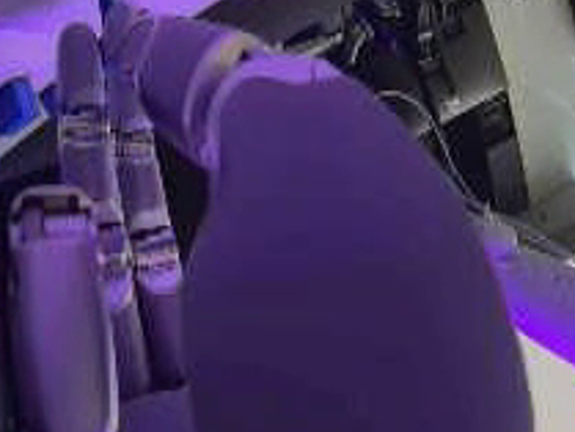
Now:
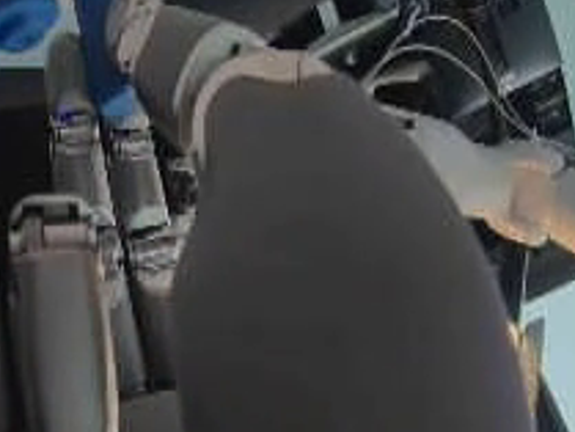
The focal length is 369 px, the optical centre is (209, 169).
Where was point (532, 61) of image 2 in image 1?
[477, 85]
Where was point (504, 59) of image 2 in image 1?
[449, 84]
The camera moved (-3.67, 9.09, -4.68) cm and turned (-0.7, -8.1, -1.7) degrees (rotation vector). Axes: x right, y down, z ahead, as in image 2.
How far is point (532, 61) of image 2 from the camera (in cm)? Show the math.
Same point in image 1: (477, 85)
Lens distortion: too large to triangulate
Estimated depth ≈ 109.8 cm
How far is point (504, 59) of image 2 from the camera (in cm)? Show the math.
Same point in image 1: (449, 84)
Lens distortion: too large to triangulate
Estimated depth ≈ 114.0 cm
